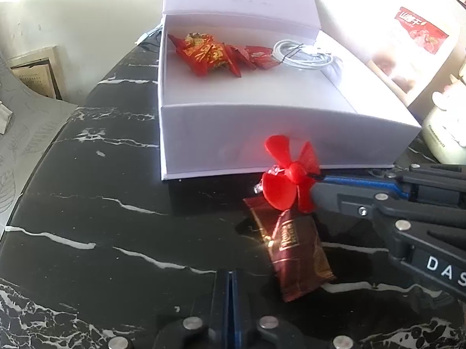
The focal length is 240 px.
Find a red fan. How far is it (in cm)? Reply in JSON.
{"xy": [281, 185], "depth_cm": 13.6}
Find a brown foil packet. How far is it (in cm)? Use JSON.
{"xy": [290, 236], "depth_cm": 13.1}
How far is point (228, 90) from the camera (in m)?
0.219
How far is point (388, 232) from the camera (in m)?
0.080
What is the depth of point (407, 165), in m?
0.215
